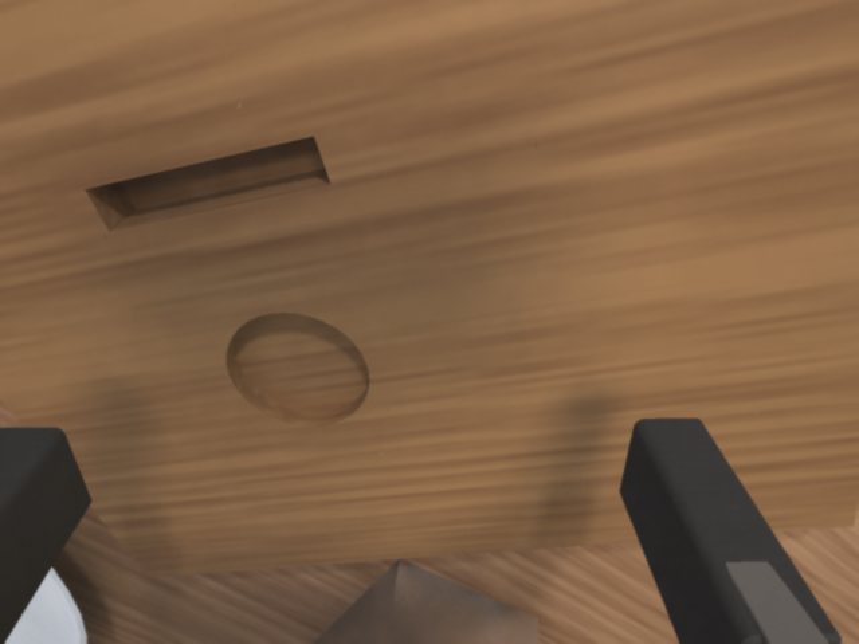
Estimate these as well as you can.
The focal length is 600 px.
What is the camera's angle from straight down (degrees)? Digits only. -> 35
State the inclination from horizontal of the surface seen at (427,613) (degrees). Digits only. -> 90
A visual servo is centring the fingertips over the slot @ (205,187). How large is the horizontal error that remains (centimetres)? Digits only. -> 4
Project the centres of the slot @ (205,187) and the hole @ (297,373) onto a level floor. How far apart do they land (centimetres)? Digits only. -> 4
